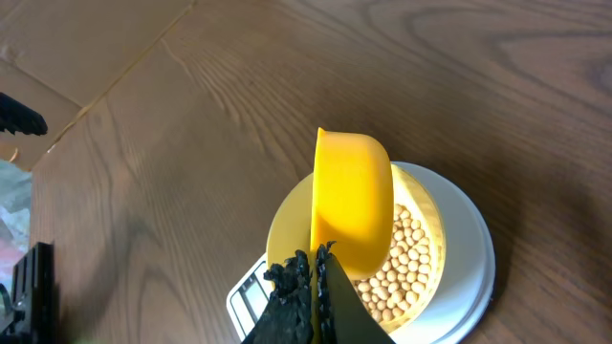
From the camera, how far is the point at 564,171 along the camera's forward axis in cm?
23.2

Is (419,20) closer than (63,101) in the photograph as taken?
Yes

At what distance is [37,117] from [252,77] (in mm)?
359

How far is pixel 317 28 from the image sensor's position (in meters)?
0.476

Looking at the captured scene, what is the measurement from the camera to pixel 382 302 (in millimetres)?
205

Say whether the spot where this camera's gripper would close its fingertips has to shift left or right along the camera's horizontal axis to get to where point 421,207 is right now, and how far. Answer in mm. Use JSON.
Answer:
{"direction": "right", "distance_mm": 75}

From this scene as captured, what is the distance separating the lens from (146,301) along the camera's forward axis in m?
0.369

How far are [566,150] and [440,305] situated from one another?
16.1cm

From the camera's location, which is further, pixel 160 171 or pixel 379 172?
pixel 160 171

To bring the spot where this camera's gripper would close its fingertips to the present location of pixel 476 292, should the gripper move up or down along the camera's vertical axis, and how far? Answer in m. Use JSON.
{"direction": "down", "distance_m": 0.042}

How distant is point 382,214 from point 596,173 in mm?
211

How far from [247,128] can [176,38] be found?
0.449 m

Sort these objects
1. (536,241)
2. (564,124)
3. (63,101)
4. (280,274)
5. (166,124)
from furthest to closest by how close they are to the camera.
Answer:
(63,101) → (166,124) → (564,124) → (536,241) → (280,274)

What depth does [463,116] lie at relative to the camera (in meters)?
0.293

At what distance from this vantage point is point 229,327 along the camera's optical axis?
0.988ft

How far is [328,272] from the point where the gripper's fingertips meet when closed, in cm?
1.9

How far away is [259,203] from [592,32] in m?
0.356

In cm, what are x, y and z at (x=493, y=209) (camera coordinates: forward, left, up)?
(24.2, -15.0, -3.1)

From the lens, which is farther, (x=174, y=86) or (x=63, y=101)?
(x=63, y=101)

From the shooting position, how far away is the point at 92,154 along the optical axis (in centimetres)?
64.5

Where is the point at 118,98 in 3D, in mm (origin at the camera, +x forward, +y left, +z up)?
(723, 434, 168)

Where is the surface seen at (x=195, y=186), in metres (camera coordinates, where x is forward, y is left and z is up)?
(0.430, 0.149, -0.023)

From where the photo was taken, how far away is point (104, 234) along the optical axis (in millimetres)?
479

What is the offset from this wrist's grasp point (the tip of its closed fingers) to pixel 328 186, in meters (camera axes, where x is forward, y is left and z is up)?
(0.021, -0.010, 0.029)

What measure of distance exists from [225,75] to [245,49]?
6.0cm

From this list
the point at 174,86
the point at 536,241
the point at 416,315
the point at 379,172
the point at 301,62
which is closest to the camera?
the point at 379,172

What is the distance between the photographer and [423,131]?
12.02 inches
